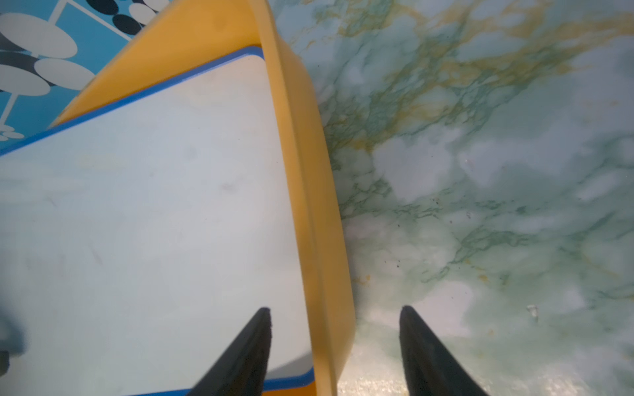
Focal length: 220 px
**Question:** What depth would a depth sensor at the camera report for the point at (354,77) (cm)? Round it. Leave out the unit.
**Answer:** 16

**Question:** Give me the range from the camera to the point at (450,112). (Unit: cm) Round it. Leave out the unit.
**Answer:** 13

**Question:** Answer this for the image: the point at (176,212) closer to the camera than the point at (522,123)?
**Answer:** no

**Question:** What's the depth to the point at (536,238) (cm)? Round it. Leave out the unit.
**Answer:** 12

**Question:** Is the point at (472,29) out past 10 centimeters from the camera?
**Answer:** yes

